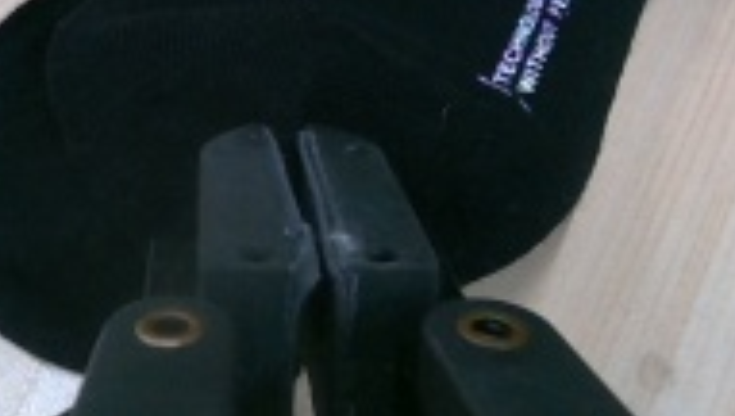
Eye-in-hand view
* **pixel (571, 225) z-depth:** 15.6 cm
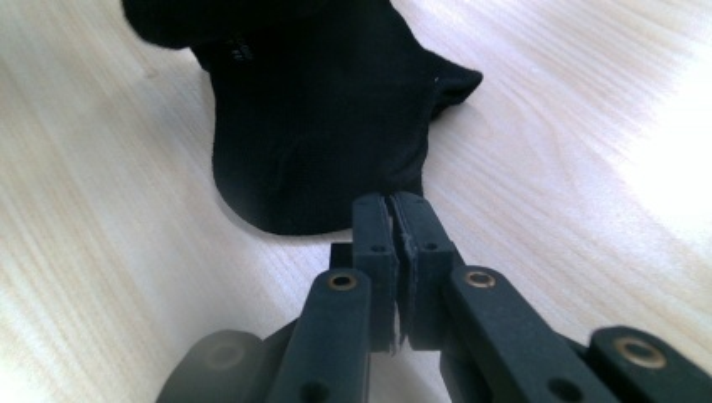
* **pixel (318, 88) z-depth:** 13.9 cm
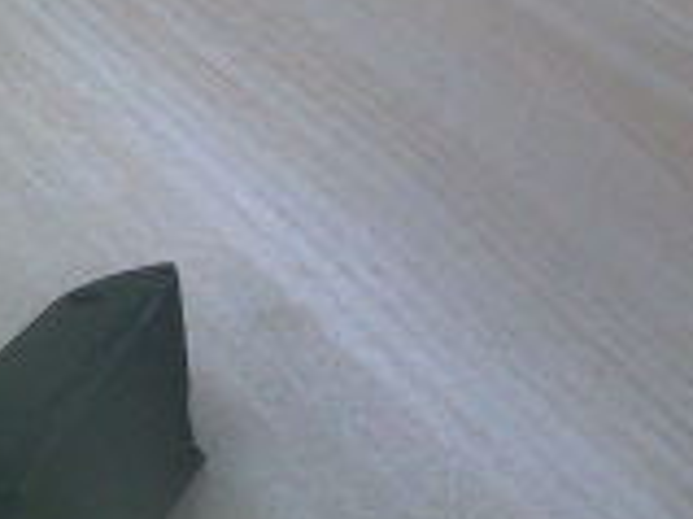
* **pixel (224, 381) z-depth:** 10.9 cm
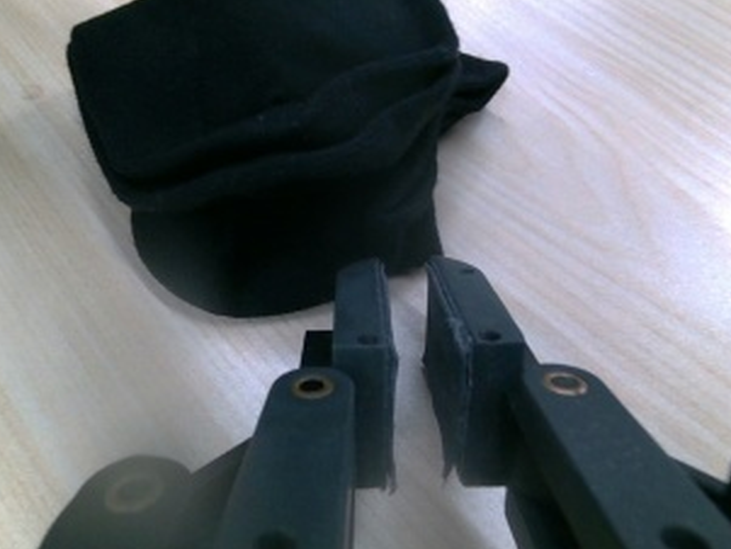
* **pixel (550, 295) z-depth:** 12.2 cm
